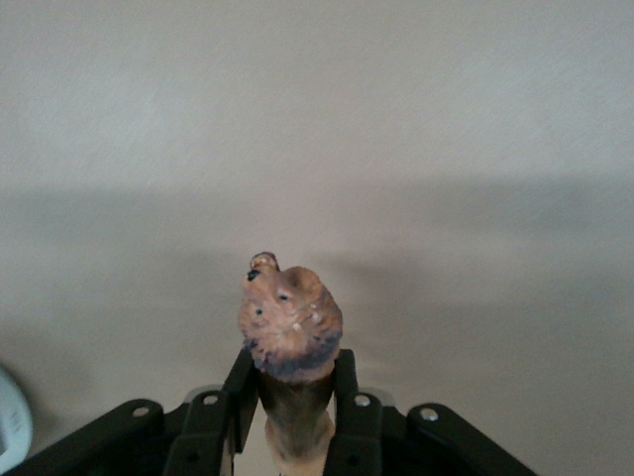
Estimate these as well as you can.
1. What depth does the camera see point [74, 31] at in centimeters? A rough figure will do.
21 centimetres
2. Would you say point [399, 57] sits under 40 centimetres away from the camera?
yes
3. Compute the norm of the vector from point [74, 31] to point [83, 255]. In centimeters, please. A rough figure will do.
13 centimetres
4. Could you estimate how far point [91, 295] is from the camera in centimeters? A rough figure will do.
24 centimetres
5. Looking from the camera, how much further away is point [42, 447] than point [173, 225] in centimeters? A rough figure will do.
4 centimetres
